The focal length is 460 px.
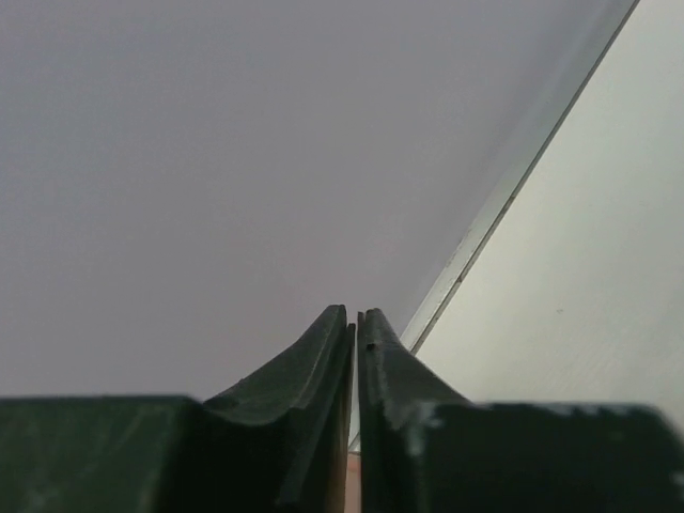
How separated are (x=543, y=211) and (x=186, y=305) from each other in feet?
0.909

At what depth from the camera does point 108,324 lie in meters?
0.320

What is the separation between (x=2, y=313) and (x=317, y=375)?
0.925ft

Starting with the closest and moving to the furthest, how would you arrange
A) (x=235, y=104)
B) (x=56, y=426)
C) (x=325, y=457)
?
(x=56, y=426) < (x=325, y=457) < (x=235, y=104)

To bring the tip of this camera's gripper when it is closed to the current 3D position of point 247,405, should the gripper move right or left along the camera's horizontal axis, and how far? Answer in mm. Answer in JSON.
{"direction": "left", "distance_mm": 19}

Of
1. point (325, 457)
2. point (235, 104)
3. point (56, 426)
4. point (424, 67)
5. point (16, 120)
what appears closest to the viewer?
point (56, 426)

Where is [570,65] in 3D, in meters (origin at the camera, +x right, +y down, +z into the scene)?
(0.193, -0.161, 0.379)

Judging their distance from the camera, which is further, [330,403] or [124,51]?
[124,51]

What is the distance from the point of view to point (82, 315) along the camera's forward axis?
310mm

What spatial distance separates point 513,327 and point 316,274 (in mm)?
159

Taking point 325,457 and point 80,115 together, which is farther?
point 80,115

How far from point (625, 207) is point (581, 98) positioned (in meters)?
0.105

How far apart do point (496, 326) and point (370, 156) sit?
163 mm

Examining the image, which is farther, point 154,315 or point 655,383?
point 154,315

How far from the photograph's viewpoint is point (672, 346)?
0.835ft

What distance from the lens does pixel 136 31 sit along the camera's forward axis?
0.253 m

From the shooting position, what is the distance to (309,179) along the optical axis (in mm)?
337

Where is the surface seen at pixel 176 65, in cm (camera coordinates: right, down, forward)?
(-9.3, -10.8, 26.8)

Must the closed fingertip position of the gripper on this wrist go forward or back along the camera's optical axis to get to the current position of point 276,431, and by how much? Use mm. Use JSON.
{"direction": "back", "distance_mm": 105}

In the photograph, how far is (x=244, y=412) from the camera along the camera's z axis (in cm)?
6.8

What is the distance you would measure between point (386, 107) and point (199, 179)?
0.141m

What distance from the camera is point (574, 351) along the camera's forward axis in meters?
0.299

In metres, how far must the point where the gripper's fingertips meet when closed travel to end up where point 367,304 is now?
0.273

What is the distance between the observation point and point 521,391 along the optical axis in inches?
12.56

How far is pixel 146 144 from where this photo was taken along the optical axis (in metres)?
0.281

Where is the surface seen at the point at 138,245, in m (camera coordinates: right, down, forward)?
(-0.130, -0.007, 0.305)

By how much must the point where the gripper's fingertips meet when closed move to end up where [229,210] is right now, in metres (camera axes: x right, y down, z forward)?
(-0.081, -0.051, 0.172)
